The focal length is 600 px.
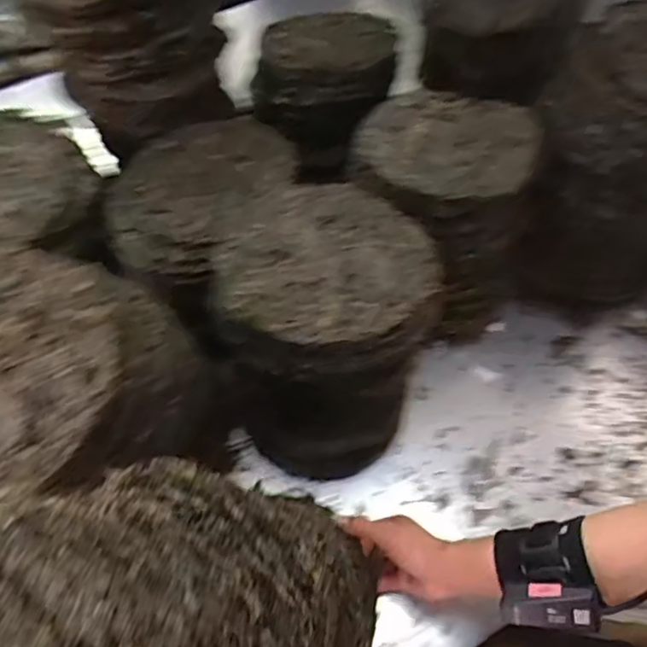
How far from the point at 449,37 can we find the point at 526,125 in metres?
0.265

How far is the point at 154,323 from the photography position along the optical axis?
55.8 cm

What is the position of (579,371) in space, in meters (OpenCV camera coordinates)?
(0.351, 0.066, 0.829)

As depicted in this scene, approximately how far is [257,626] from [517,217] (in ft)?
1.815

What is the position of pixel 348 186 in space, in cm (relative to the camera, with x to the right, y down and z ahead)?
(2.7, -14.6, 64.1)

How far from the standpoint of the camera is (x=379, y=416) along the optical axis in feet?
2.186

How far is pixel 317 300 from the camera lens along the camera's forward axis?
0.550 m

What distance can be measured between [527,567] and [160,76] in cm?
66.3

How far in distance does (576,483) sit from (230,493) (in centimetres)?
51.9

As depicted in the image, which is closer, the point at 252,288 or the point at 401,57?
the point at 252,288

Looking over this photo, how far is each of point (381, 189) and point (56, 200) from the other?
0.390 meters

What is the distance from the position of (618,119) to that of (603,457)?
403 mm

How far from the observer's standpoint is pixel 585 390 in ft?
2.656

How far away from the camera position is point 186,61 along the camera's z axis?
0.748m

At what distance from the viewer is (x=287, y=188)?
2.144 feet

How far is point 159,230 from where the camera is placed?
2.179 ft

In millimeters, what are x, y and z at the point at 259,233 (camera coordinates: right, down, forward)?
(-63, -89, 597)

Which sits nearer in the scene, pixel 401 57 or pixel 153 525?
pixel 153 525

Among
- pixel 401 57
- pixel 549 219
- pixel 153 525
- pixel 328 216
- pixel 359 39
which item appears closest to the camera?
pixel 153 525

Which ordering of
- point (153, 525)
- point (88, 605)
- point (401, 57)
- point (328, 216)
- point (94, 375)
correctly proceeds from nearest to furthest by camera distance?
point (88, 605)
point (153, 525)
point (94, 375)
point (328, 216)
point (401, 57)

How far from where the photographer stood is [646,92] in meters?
0.610

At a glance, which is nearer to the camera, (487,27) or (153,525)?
(153,525)

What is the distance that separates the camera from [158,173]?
2.305ft
